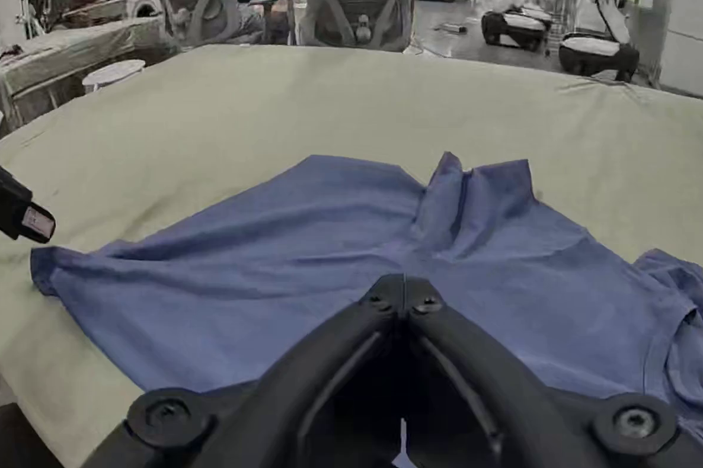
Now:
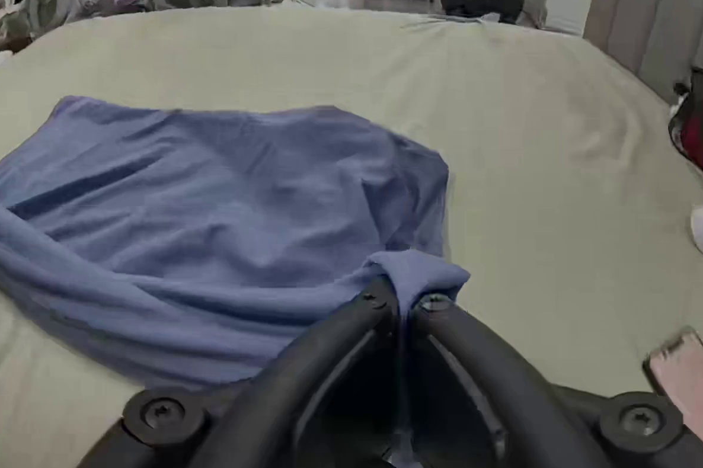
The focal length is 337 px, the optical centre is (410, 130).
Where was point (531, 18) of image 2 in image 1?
[645, 74]
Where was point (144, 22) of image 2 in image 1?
[304, 55]
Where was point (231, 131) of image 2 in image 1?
[483, 182]
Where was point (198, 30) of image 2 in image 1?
[371, 72]
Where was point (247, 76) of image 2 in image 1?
[453, 126]
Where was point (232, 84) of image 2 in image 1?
[441, 133]
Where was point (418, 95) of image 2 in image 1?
[612, 158]
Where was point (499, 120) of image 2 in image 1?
[679, 184]
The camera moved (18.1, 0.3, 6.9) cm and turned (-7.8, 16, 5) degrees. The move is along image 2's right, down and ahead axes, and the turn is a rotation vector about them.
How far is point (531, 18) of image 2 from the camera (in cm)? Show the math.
In image 1: (645, 74)
Lens distortion: too large to triangulate
Depth ≈ 311.0 cm
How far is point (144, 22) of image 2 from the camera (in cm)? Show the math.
In image 1: (304, 55)
Lens distortion: too large to triangulate
Depth ≈ 79.1 cm
